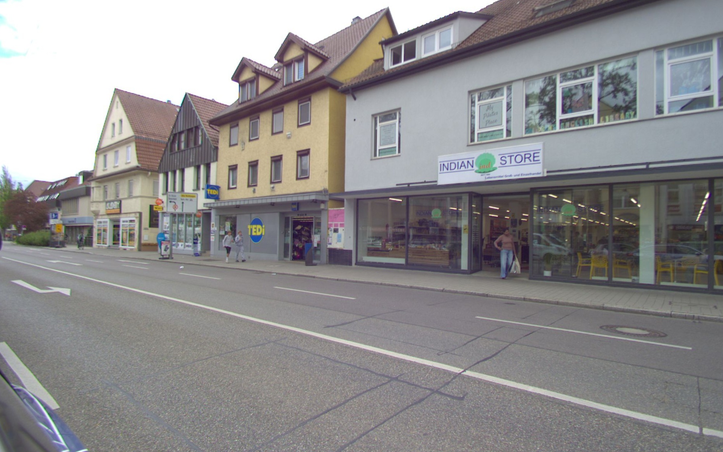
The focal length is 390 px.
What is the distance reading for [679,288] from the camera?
10.3 meters

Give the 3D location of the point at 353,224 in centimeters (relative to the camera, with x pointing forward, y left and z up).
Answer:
(1752, 35, 8)

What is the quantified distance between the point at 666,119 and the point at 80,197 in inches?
2572

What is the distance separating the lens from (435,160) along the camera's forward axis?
14903 mm

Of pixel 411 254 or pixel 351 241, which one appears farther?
pixel 351 241

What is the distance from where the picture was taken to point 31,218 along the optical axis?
57.8m

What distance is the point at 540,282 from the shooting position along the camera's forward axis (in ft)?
39.0

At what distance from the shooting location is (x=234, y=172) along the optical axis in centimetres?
2439

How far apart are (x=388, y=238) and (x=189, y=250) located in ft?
52.3

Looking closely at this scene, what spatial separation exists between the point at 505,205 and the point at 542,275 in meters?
9.51

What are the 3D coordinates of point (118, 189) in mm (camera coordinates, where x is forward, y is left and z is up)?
(37290, 23848, 3443)

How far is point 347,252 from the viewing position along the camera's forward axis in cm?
1767

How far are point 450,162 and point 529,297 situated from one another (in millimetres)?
5640

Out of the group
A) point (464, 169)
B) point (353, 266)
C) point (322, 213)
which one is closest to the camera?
point (464, 169)

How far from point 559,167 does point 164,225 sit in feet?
93.5

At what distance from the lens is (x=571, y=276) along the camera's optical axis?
12.8 meters

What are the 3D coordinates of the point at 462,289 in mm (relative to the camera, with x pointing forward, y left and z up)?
(10520, -2734, -1691)

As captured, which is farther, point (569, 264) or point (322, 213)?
point (322, 213)

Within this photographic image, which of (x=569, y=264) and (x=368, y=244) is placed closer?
(x=569, y=264)

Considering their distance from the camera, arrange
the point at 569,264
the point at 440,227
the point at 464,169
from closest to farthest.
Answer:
the point at 464,169, the point at 569,264, the point at 440,227

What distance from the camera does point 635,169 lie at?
1000 cm

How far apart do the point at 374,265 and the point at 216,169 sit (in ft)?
47.2

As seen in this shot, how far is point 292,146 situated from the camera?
2052 cm
